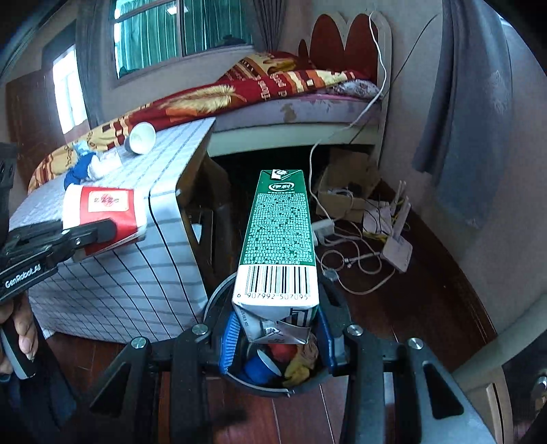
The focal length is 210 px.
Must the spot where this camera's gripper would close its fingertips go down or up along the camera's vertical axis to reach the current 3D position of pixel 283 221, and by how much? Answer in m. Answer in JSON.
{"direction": "up", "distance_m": 0.044}

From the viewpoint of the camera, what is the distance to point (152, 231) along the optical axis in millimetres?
248

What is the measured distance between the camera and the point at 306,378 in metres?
0.381

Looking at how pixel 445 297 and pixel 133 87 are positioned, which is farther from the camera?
pixel 133 87

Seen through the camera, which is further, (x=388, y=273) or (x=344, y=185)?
(x=344, y=185)

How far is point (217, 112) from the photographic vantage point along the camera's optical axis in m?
0.636

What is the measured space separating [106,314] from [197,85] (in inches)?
84.72

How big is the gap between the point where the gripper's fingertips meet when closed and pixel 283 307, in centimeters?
4.6

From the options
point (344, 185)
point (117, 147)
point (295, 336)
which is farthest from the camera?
point (344, 185)

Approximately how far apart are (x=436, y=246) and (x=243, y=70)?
169.2 cm

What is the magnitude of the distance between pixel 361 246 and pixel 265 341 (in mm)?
689

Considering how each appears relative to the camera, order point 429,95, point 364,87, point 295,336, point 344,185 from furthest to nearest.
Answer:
point 344,185 → point 364,87 → point 429,95 → point 295,336

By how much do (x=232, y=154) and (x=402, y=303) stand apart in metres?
0.929

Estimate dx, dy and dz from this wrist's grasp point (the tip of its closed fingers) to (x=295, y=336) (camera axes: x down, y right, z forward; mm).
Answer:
(19, 10, -23)

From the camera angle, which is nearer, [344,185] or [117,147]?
[117,147]

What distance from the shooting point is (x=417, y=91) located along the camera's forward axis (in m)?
0.518

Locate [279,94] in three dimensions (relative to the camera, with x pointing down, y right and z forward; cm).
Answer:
(-51.7, 1.2, 64.3)

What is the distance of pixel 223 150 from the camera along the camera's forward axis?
771 mm

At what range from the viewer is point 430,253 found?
25.61 inches

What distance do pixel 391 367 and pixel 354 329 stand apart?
0.078 feet

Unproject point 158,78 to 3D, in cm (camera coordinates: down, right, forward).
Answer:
(-161.6, -121.2, 145.0)

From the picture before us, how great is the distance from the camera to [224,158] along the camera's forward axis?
0.914 metres

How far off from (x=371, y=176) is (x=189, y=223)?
79.1 cm

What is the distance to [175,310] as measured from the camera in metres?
0.346

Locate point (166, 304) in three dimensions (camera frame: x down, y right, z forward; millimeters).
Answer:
(129, -204, 339)

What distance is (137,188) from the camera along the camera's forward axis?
0.247 m

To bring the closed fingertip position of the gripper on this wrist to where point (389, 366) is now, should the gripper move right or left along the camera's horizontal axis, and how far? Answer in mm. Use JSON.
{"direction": "right", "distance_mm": 43}
